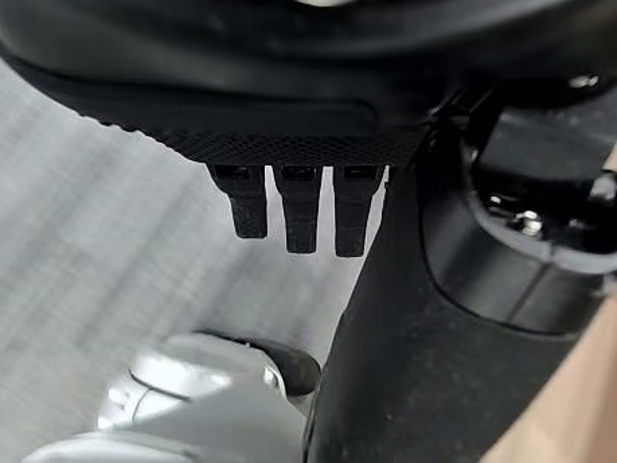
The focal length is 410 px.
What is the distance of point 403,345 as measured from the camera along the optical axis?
0.224ft

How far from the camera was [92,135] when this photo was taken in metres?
0.570

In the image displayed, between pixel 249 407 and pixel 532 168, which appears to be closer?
pixel 532 168

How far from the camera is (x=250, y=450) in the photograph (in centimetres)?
18.5

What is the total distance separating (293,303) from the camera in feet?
1.926

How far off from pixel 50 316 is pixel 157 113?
22.12 inches

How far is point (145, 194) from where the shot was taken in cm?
57.1

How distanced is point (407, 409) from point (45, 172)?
1.991 feet

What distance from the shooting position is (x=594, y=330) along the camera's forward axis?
614 mm

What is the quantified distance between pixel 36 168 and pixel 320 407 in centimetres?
57.8

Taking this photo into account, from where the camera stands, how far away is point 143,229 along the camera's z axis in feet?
1.843

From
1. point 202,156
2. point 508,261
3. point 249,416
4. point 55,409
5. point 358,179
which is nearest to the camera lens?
point 508,261

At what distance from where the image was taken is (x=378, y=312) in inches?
2.90

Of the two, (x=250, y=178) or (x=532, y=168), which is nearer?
(x=532, y=168)

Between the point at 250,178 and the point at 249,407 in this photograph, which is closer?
the point at 250,178

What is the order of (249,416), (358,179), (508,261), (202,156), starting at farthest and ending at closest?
(249,416)
(358,179)
(202,156)
(508,261)

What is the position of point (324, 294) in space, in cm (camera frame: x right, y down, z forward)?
(2.4, 9.3, 60.0)

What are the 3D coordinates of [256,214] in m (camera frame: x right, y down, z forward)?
(-0.019, -0.006, 0.150)

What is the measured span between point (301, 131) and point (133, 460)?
0.520ft

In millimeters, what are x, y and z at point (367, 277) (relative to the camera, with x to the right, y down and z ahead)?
(12, 9, 80)

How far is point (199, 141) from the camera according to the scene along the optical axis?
8.1 centimetres

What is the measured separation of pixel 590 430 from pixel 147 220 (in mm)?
714

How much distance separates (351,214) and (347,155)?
61 mm
